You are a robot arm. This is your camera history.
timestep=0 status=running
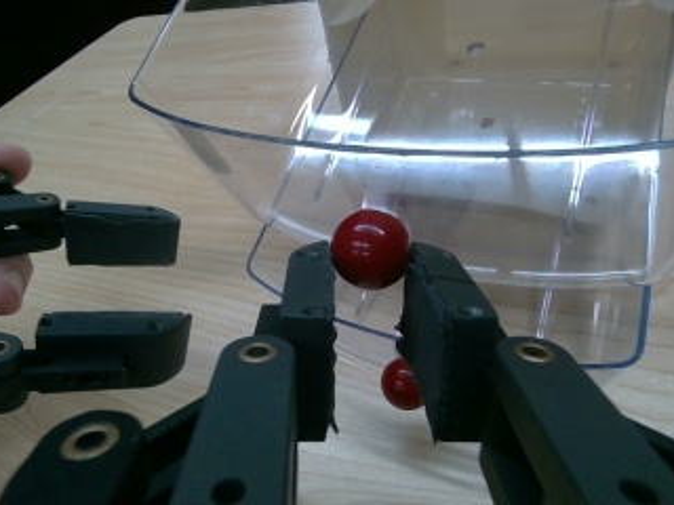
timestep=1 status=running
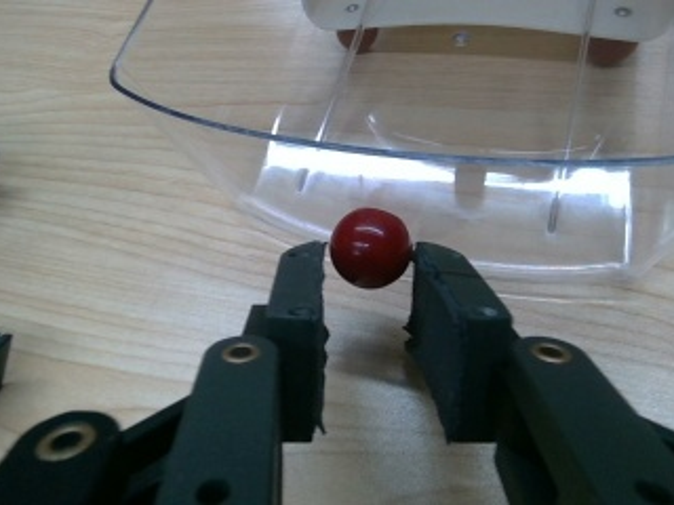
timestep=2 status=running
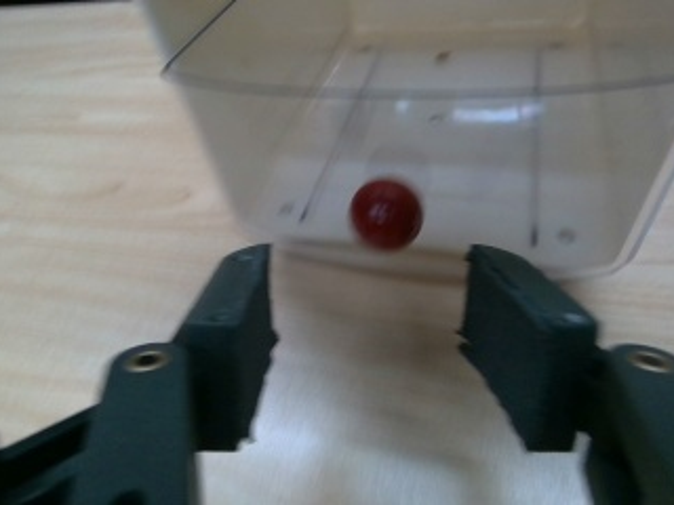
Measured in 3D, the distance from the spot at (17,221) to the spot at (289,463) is 0.19 metres.
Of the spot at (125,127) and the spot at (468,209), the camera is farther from the spot at (125,127).
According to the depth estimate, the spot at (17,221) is 0.22 metres from the camera.
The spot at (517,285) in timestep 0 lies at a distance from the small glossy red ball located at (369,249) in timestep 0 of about 0.12 metres.
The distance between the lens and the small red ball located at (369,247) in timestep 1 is 0.08 metres.
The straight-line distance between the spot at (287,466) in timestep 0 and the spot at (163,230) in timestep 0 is 0.14 metres.
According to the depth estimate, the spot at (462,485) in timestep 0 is 0.16 metres from the camera.
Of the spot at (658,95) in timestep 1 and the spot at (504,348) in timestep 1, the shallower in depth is the spot at (504,348) in timestep 1.
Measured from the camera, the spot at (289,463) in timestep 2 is 0.13 metres away.
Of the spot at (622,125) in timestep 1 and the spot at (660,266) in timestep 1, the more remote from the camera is the spot at (622,125) in timestep 1.
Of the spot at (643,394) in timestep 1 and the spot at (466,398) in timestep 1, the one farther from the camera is the spot at (643,394) in timestep 1.
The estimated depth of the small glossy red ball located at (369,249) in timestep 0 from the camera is 0.10 metres.
